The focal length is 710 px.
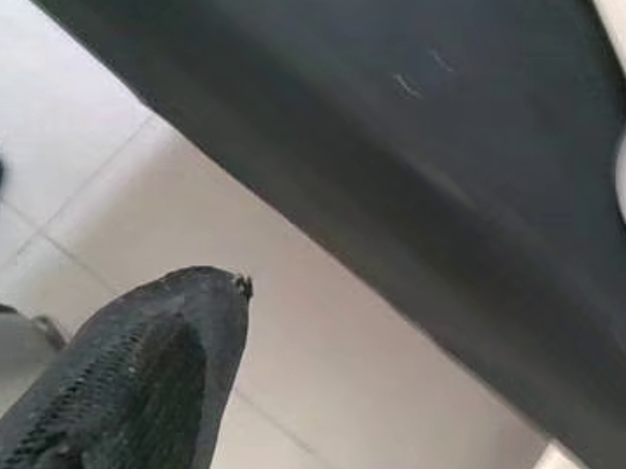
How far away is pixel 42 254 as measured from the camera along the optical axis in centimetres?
86.2

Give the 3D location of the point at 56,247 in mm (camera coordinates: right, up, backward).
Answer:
(-292, -14, -867)

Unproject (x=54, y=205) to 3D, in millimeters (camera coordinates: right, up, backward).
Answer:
(-296, 35, -869)

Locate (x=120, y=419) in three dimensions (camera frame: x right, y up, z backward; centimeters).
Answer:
(-1.8, -1.7, -7.0)

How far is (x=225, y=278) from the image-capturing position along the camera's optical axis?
3.93 inches

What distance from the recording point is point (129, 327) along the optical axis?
81mm

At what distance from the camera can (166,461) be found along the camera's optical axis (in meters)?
0.079

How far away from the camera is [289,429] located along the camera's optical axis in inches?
34.09

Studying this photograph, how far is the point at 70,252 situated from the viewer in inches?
34.26

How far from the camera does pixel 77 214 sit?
0.875 metres

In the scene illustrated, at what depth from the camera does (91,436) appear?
67mm

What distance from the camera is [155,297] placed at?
0.292 ft
